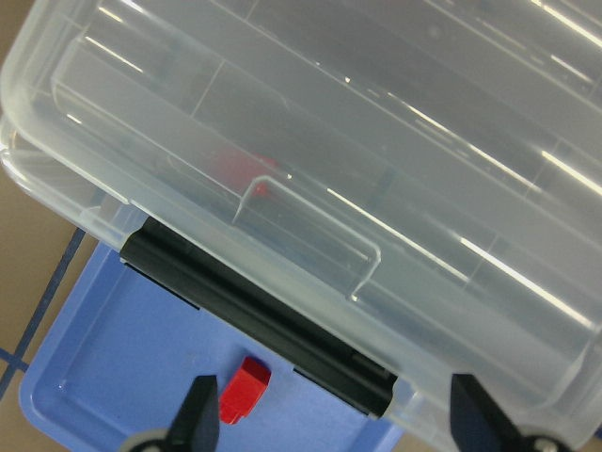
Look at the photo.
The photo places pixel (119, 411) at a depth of 43.8 cm.
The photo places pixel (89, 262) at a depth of 40.3 cm.
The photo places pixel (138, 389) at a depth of 43.5 cm.
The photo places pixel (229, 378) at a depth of 43.3 cm.
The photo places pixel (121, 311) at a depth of 43.0 cm.
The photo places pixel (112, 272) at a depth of 41.6 cm.
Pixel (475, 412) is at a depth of 12.6 cm.
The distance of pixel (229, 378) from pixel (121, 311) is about 12.5 cm.
